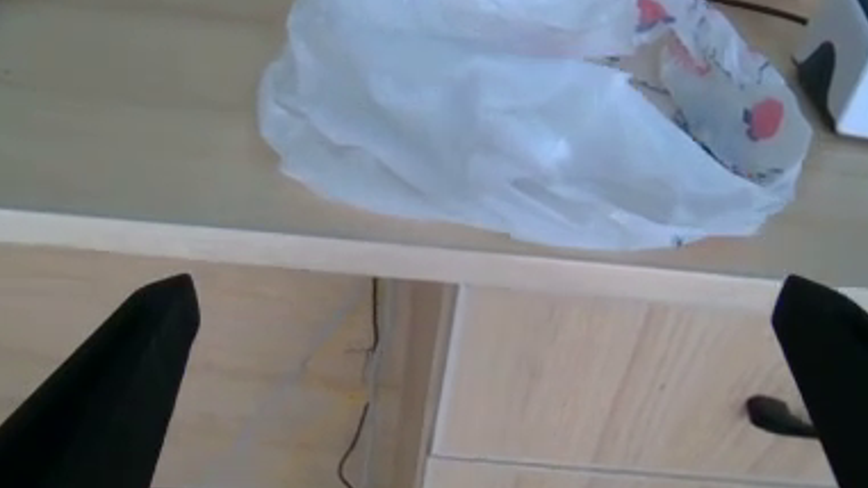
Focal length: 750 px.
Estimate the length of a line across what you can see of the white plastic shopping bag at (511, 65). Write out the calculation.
Physical size ≈ 27.5 cm
Edge pixels: (288, 23), (807, 121)
Size in the image = √((807 - 288)² + (121 - 23)²) = 528 px
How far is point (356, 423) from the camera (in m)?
1.143
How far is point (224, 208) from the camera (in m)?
0.345
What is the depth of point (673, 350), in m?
0.385
